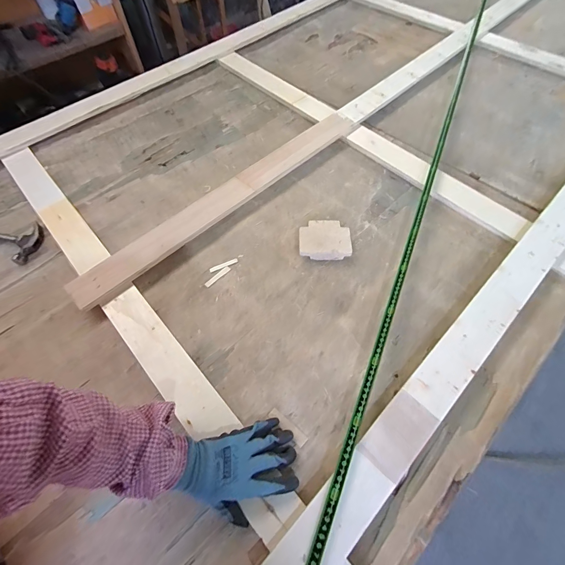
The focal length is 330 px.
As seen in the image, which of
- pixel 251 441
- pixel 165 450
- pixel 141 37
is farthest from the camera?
pixel 141 37

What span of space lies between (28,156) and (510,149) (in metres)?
1.232

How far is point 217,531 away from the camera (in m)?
0.460

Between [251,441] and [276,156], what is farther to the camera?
[276,156]

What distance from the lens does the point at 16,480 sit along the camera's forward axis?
269 millimetres

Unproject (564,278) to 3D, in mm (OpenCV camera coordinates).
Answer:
(543, -7, 631)

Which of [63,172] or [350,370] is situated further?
[63,172]

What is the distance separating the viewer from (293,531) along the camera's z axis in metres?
0.433

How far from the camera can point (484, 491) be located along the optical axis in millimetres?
1017

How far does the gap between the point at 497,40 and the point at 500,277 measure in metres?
0.964

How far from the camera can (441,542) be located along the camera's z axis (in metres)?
0.991

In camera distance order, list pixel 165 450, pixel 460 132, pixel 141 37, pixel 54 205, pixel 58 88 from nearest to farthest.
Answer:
pixel 165 450 → pixel 54 205 → pixel 460 132 → pixel 58 88 → pixel 141 37

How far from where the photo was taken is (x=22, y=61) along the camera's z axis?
4.566 ft

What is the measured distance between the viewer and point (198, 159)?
853 millimetres

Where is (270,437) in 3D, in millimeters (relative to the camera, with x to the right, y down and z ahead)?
(-19, 233, 493)

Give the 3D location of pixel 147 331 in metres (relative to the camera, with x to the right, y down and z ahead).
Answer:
(-0.242, 0.088, 0.589)

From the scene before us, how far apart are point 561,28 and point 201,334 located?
1577mm

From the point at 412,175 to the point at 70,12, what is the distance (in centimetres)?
164.9

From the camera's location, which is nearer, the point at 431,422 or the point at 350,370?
the point at 431,422

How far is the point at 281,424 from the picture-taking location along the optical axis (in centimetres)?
51.9

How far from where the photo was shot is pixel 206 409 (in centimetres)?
52.9

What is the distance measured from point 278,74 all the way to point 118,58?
108.3 centimetres

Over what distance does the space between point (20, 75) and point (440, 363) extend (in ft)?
6.149
